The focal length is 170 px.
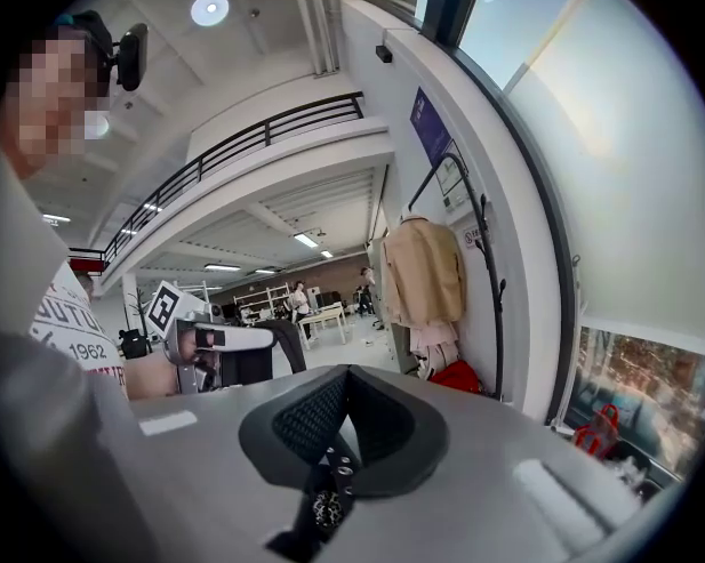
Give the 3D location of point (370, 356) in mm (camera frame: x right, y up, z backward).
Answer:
(324, -1347, -2926)

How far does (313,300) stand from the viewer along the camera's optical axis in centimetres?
543.4

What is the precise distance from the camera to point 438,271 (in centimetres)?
105.5

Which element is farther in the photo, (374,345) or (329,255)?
(329,255)

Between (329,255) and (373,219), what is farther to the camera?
(329,255)

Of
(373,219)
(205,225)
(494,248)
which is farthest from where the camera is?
(373,219)

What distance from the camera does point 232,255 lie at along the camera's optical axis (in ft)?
13.812

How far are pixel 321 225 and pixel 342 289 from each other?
2.377 metres

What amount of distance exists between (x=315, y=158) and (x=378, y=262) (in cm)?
142.6

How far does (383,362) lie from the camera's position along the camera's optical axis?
2583 mm

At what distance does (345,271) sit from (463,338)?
4708 millimetres

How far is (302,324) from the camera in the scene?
157.69 inches

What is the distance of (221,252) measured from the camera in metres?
3.780

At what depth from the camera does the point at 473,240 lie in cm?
86.4

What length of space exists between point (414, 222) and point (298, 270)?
5183mm

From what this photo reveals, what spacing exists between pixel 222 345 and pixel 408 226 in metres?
1.181

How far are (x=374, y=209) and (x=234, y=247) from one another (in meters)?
3.536

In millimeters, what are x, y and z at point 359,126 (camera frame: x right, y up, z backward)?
(72, 1696, -1504)

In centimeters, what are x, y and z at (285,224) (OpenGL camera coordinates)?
(-140.1, 118.6, -336.1)

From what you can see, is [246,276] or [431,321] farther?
[246,276]

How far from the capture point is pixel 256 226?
3175mm

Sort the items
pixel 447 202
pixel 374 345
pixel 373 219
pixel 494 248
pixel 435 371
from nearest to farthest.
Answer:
1. pixel 494 248
2. pixel 447 202
3. pixel 435 371
4. pixel 374 345
5. pixel 373 219

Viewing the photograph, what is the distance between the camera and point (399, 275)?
1.120 m
